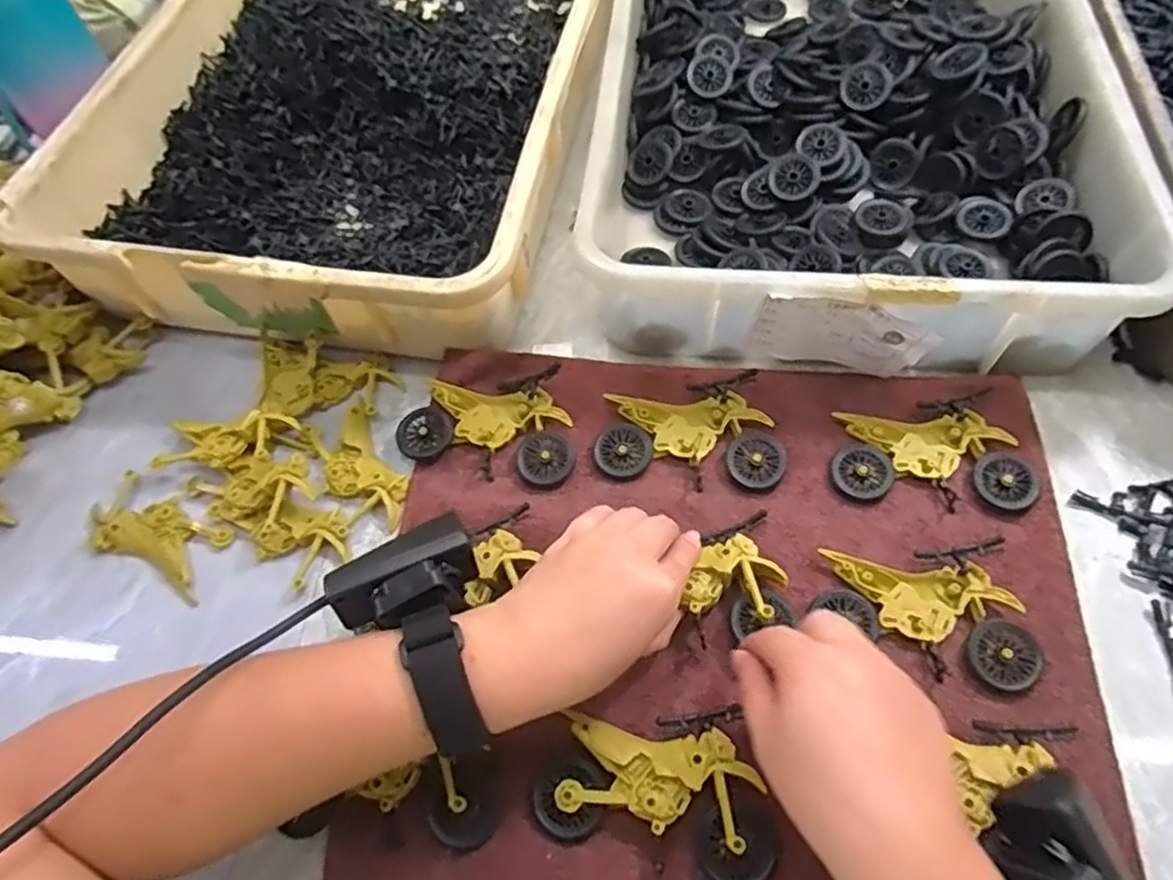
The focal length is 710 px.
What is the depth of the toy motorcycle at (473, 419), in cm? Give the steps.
Edges: (397, 443), (571, 417)
Physical size ≈ 11.6 cm
Size in the image = √((571 - 397)² + (443 - 417)²) = 176 px
Distance from the camera = focal length × physical size / size in the image = 710 × 11.6 / 176 = 46.8 cm
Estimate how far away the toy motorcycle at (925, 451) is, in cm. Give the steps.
Edges: (831, 416), (992, 388)
Physical size ≈ 10.2 cm
Size in the image = √((992 - 831)² + (416 - 388)²) = 163 px
Distance from the camera = focal length × physical size / size in the image = 710 × 10.2 / 163 = 44.4 cm
